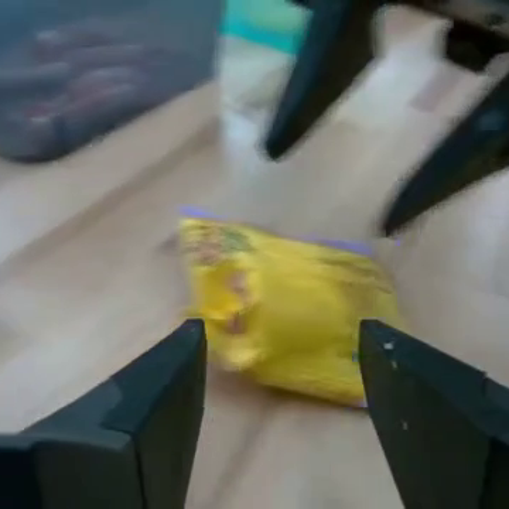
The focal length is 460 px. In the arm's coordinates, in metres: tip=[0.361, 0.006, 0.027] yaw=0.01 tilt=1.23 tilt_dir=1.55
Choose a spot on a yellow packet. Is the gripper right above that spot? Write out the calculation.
Yellow packet: at (287, 291)
Going straight down, the gripper lands at: (268, 418)
Offset right in the image ≈ 0.003 m
Offset up in the image ≈ 0.025 m
Image right, in the arm's axes = (cos(yaw), sin(yaw)) = (cos(0.01), sin(0.01)) = (1.000, 0.010)
Image up, in the arm's axes = (-sin(yaw), cos(yaw)) = (-0.010, 1.000)
Move = offset right × image right + offset up × image up = 0.003 × (1.000, 0.010) + 0.025 × (-0.010, 1.000) = (0.003, 0.025) m
Goal = tip + move = (0.361, 0.006) + (0.003, 0.025) = (0.364, 0.031) m
Length of the move = √(0.003² + 0.025²) = 0.025 m
Lined up (within 0.02 m)? 0.025 ≥ 0.02, so no
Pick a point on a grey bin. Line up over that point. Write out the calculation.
Grey bin: at (27, 75)
Going straight down, the gripper lands at: (268, 418)
Offset right in the image ≈ -0.107 m
Offset up in the image ≈ 0.133 m
Image right, in the arm's axes = (cos(yaw), sin(yaw)) = (cos(0.01), sin(0.01)) = (1.000, 0.010)
Image up, in the arm's axes = (-sin(yaw), cos(yaw)) = (-0.010, 1.000)
Move = offset right × image right + offset up × image up = -0.107 × (1.000, 0.010) + 0.133 × (-0.010, 1.000) = (-0.108, 0.132) m
Goal = tip + move = (0.361, 0.006) + (-0.108, 0.132) = (0.253, 0.138) m
Length of the move = √((-0.108)² + 0.132²) = 0.171 m
Already lined up (within 0.02 m)? 0.171 ≥ 0.02, so no
